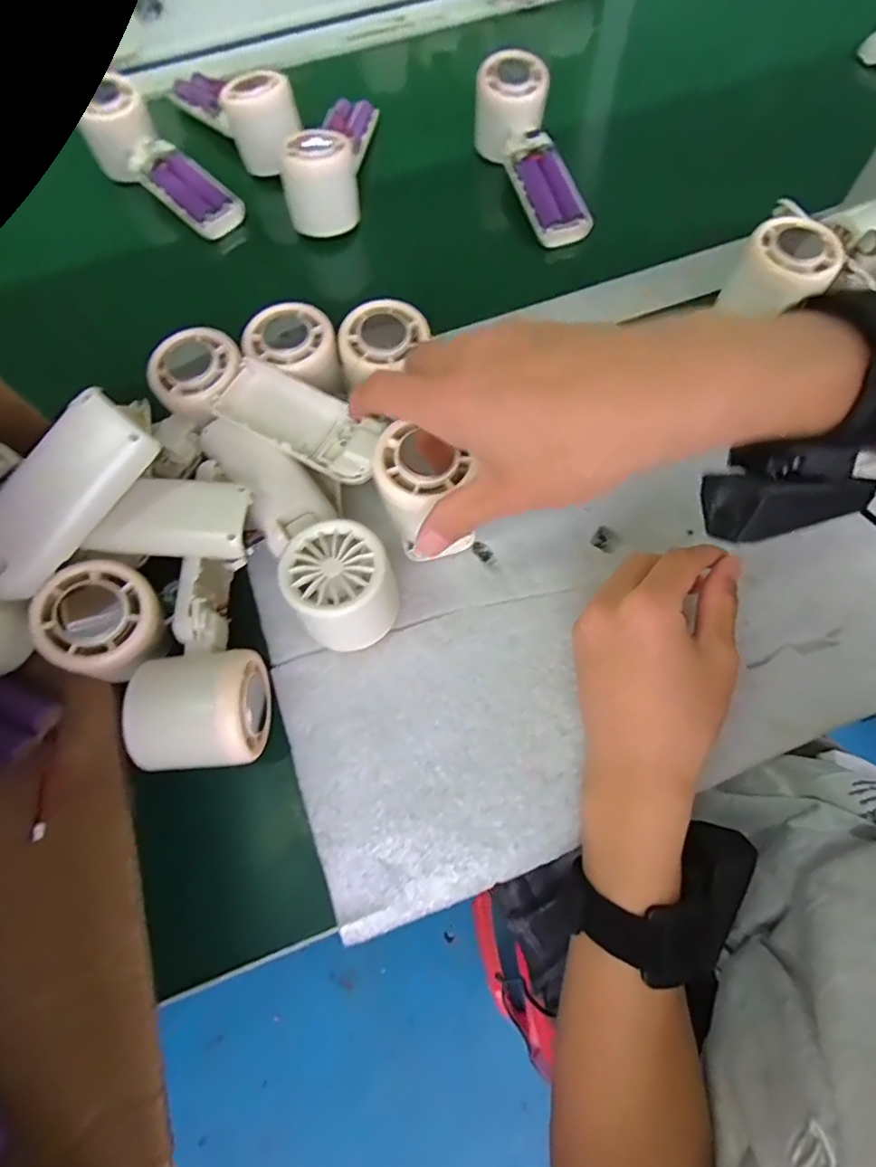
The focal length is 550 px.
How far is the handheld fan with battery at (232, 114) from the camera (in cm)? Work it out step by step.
Edges: (170, 98), (294, 98)
True span ~ 11.0 cm
Span in pixels = 294 - 170 = 124 px
Depth = focal length * true span / span in pixels = 550 * 11.0 / 124 = 48.8 cm
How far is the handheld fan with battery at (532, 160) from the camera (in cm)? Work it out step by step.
Edges: (494, 52), (553, 249)
True span ~ 17.2 cm
Span in pixels = sqrt((553 - 494)**2 + (249 - 52)**2) = 206 px
Depth = focal length * true span / span in pixels = 550 * 17.2 / 206 = 45.9 cm
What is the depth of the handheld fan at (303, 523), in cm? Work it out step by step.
Edges: (225, 418), (354, 651)
True span ~ 15.1 cm
Span in pixels = sqrt((354 - 225)**2 + (651 - 418)**2) = 266 px
Depth = focal length * true span / span in pixels = 550 * 15.1 / 266 = 31.2 cm
